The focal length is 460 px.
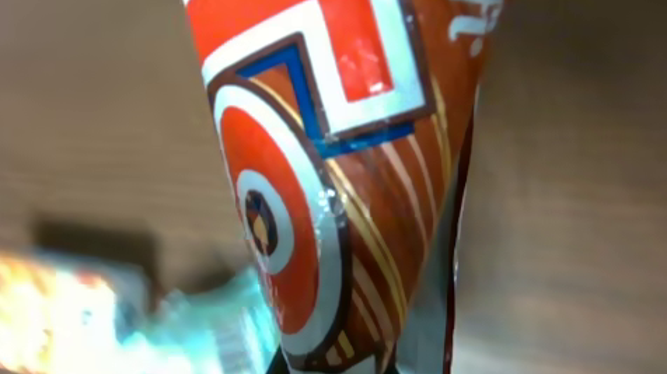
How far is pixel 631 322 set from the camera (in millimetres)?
163

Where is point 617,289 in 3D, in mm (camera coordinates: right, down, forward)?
(101, 37, 163)

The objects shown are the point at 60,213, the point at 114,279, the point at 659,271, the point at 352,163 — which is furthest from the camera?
the point at 60,213

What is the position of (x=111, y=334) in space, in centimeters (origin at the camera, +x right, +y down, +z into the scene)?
(-9.0, 6.0, 17.9)

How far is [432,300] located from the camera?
0.585 ft

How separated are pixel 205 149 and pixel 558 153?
0.462ft

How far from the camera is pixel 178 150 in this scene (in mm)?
200

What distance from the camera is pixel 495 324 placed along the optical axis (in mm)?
173

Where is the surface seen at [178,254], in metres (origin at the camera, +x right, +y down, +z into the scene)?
(-0.070, 0.030, 0.203)

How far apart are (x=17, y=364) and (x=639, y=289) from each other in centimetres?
25.3

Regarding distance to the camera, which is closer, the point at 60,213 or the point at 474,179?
the point at 474,179

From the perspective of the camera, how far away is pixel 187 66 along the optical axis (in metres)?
0.197

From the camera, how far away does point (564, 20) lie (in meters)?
0.163

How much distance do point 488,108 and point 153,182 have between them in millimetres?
146

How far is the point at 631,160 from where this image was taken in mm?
161

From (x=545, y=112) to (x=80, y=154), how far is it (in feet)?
0.664

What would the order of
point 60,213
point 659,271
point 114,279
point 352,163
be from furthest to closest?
point 60,213, point 114,279, point 659,271, point 352,163

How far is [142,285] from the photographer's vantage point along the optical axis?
0.655 feet

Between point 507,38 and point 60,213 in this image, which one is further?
point 60,213

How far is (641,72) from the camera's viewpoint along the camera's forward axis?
0.159m

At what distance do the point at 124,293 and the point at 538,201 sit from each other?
169 millimetres

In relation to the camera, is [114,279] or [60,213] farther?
[60,213]

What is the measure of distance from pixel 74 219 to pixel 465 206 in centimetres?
18.0
